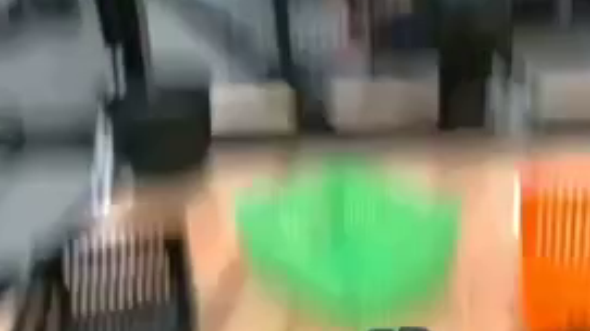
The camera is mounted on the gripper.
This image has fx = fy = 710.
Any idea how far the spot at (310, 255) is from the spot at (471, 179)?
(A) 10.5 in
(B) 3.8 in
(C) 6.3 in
A
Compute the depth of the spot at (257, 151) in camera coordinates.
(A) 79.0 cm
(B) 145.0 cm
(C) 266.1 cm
A
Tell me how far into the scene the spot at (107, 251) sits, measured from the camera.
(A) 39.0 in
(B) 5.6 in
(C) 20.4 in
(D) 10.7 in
C
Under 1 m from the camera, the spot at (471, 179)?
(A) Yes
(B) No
A
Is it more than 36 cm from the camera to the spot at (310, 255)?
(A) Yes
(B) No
A
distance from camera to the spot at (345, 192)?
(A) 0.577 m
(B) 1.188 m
A
